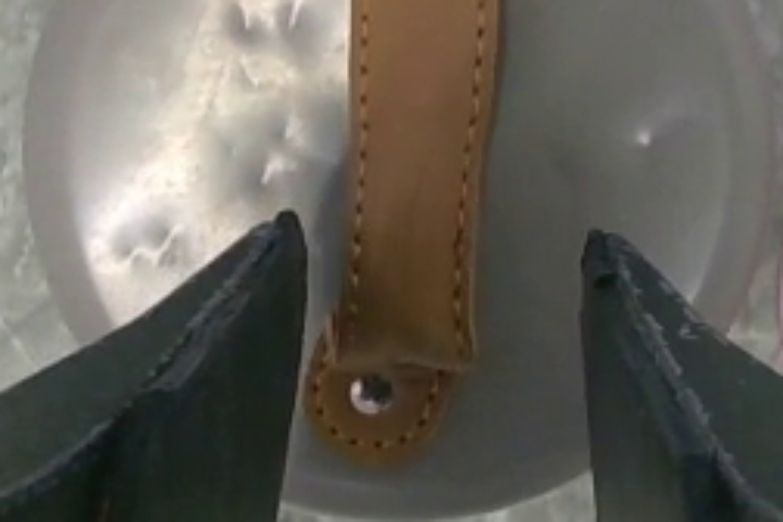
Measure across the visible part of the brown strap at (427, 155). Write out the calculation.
Physical size ≈ 1.7 cm
Edges: (348, 147), (484, 162)
Size in the image = sqrt((484 - 348)^2 + (162 - 147)^2) = 137 px
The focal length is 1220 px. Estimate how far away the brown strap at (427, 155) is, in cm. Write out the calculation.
Distance from the camera = focal length * physical size / size in the image = 1220 * 1.7 / 137 = 15.1 cm
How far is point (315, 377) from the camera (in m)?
0.16
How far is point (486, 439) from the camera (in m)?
0.17
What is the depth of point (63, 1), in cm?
17.0
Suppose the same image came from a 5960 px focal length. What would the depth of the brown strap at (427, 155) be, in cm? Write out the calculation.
Distance from the camera = focal length * physical size / size in the image = 5960 * 1.7 / 137 = 74.0 cm
